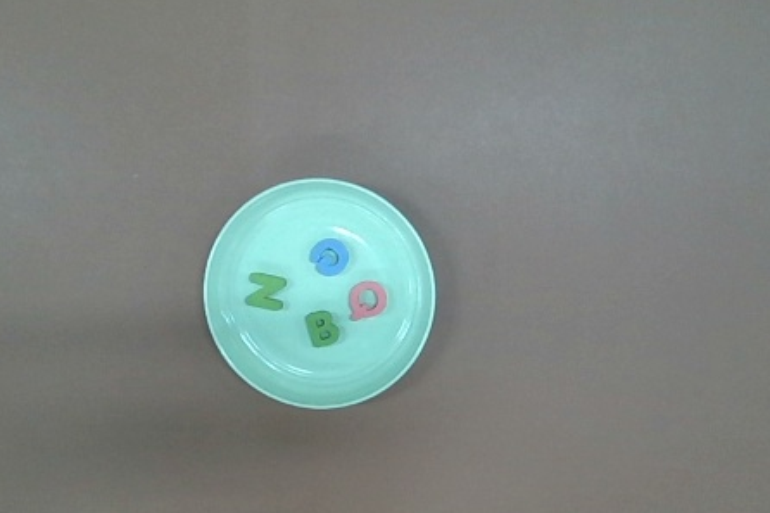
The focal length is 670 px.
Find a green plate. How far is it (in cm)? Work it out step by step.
Pixel: (320, 287)
Edge pixels: (204, 294), (434, 294)
Size in pixels = 434 − 204 = 230 px
Physical size ≈ 19.7 cm
Depth = focal length × physical size ÷ size in pixels = 670 × 19.7 ÷ 230 = 57.4 cm
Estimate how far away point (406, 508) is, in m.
0.63
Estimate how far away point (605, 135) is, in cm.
56.8
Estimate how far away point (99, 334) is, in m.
0.61
